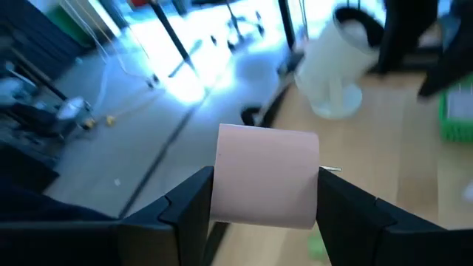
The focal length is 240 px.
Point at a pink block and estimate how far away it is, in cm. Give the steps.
Pixel: (267, 162)
Endpoints: (262, 225), (271, 129)
Apparent size = sqrt((271 - 262)^2 + (225 - 129)^2) = 96 px
True size: about 4.1 cm
Distance = focal length * true size / apparent size = 240 * 4.1 / 96 = 10.2 cm
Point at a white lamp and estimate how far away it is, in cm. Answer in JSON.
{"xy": [342, 52], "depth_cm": 37.1}
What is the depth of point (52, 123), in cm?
273.4
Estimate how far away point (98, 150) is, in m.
2.32
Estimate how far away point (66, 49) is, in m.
4.05
